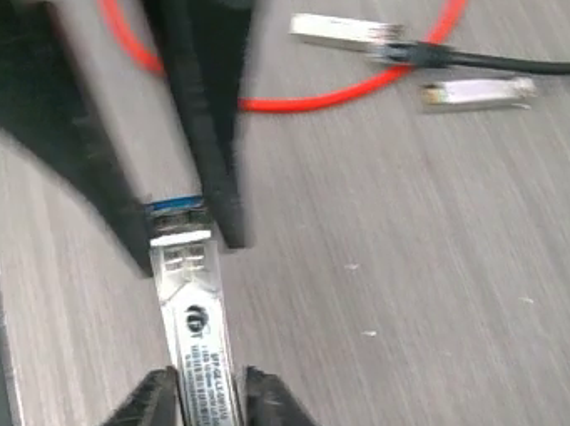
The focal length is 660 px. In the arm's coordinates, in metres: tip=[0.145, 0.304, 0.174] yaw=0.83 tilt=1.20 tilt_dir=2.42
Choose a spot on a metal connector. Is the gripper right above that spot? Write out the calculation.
Metal connector: pixel (326, 30)
Spot straight below the gripper: (214, 391)
Offset right in the image ~ 0.051 m
Offset up in the image ~ 0.224 m
Image right, in the arm's axes = (cos(yaw), sin(yaw)) = (cos(0.83), sin(0.83)) = (0.675, 0.738)
Image up, in the arm's axes = (-sin(yaw), cos(yaw)) = (-0.738, 0.675)
Move = offset right * image right + offset up * image up = 0.051 * (0.675, 0.738) + 0.224 * (-0.738, 0.675) = (-0.131, 0.189) m
Target = tip + move = (0.145, 0.304) + (-0.131, 0.189) = (0.014, 0.493) m
Length of the move = sqrt((-0.131)**2 + 0.189**2) = 0.230 m
Lined up (within 0.02 m)? 0.230 >= 0.02, so no
